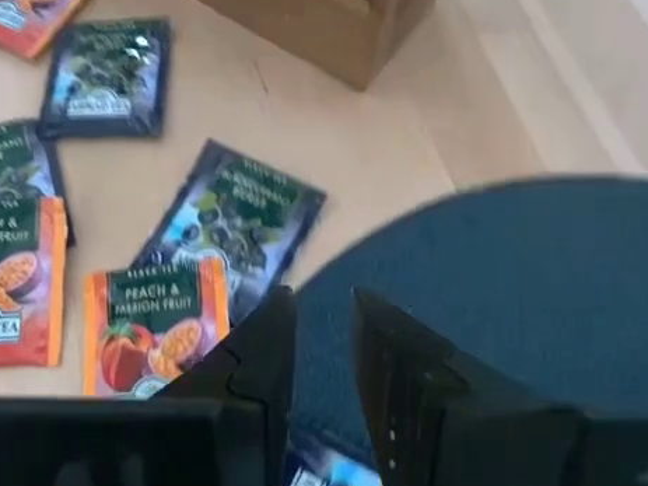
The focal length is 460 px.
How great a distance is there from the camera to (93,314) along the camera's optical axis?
0.191 meters

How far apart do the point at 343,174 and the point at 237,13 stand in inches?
4.44

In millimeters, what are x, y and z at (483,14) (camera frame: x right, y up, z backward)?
(90, 130, -269)

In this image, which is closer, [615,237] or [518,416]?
[518,416]

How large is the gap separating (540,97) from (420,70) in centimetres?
6.4

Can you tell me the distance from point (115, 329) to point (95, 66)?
0.146m

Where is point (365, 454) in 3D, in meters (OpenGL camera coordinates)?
(0.016, -0.084, -0.183)

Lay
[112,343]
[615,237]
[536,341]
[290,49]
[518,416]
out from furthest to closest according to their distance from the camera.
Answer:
1. [290,49]
2. [615,237]
3. [536,341]
4. [112,343]
5. [518,416]

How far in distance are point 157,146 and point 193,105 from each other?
30 millimetres

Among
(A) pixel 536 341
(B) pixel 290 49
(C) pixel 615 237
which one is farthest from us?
(B) pixel 290 49

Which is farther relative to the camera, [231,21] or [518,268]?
[231,21]

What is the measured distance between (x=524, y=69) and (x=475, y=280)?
0.413 feet

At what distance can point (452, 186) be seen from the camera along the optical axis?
0.230 m

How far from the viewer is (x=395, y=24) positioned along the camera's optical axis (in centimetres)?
22.4

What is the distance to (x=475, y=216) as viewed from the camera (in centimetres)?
22.5

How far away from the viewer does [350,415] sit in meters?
0.189

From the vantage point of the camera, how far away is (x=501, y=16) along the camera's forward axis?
27.0 centimetres

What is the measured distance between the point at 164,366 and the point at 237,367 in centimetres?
13.1

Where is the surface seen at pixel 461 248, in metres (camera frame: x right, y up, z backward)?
(0.063, -0.003, -0.219)

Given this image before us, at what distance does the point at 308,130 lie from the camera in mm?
235

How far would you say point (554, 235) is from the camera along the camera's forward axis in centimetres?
22.4

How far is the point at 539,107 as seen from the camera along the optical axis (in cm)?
24.9

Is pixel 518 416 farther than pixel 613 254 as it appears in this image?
No
